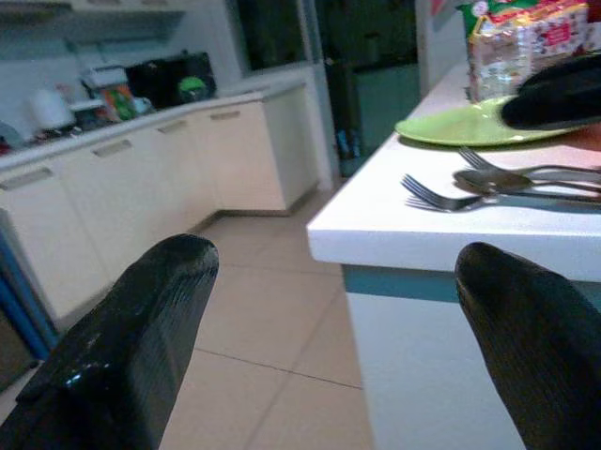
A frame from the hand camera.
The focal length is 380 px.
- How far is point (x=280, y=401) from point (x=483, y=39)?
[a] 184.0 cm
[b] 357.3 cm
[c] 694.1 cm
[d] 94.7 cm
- [d]
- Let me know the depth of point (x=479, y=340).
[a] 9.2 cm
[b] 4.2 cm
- [a]
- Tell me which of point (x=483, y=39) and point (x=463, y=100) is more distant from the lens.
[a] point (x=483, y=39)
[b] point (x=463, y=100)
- [b]
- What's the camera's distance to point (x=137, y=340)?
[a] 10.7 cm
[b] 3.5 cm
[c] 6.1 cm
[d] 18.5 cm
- [c]
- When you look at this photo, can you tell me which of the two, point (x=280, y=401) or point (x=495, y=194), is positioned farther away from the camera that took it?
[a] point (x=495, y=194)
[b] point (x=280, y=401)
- [b]
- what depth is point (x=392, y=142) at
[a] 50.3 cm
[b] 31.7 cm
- [a]
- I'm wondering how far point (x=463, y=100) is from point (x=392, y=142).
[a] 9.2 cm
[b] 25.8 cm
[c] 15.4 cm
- [b]
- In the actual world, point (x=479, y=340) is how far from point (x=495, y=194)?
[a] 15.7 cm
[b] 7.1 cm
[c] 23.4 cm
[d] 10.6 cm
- [c]
